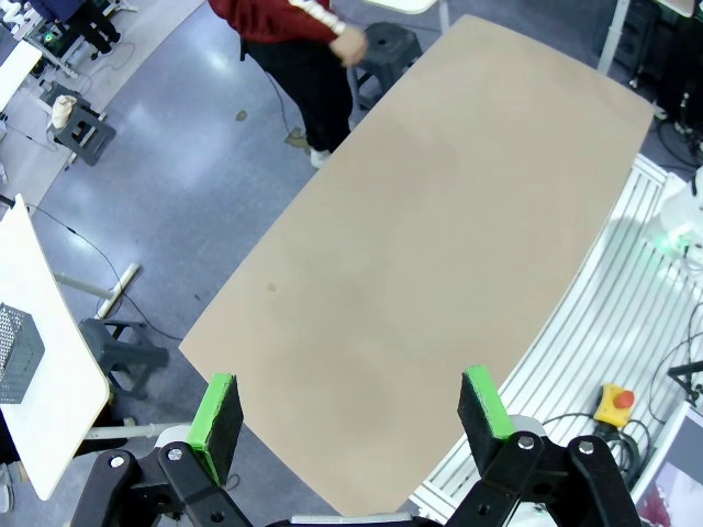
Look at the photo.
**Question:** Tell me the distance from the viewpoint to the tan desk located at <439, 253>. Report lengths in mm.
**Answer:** 785 millimeters.

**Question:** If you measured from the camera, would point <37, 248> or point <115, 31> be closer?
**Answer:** Point <37, 248>.

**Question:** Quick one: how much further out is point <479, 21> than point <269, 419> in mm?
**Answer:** 165 millimeters.

